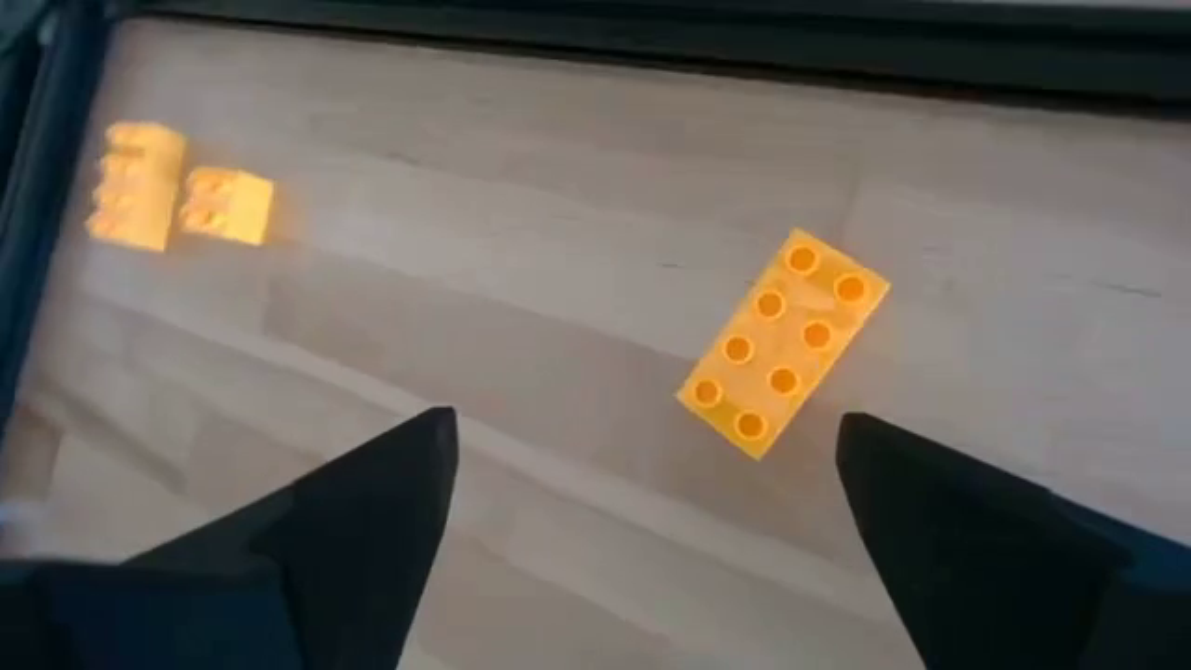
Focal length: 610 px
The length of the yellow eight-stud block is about 0.064 meters.
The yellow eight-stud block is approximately 0.032 meters in width.
